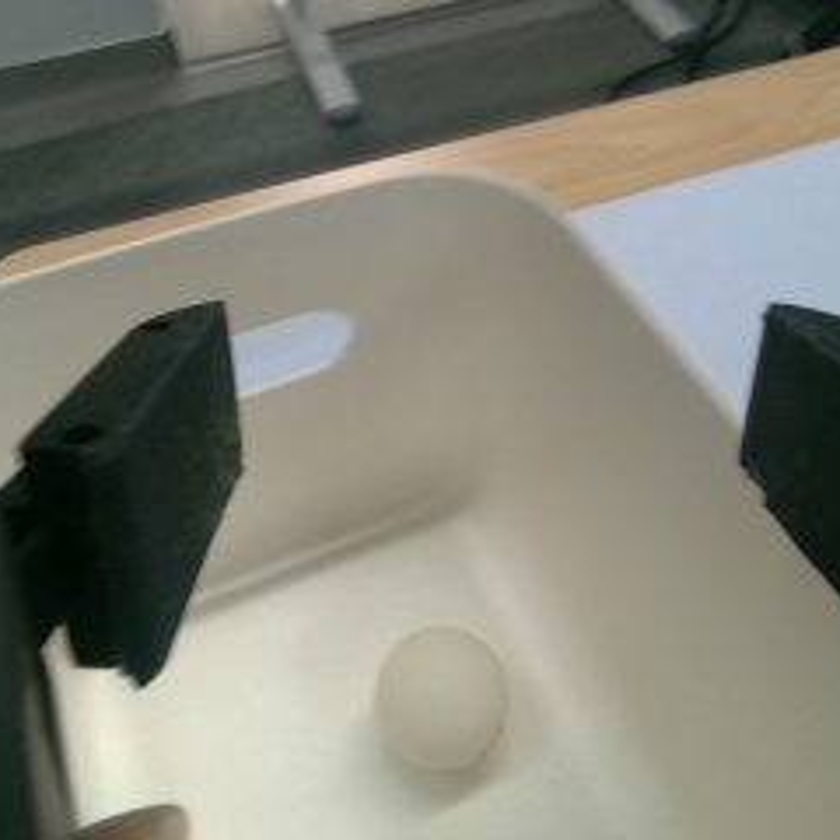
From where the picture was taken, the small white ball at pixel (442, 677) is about 244 mm away.
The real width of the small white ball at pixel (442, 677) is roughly 41 mm.
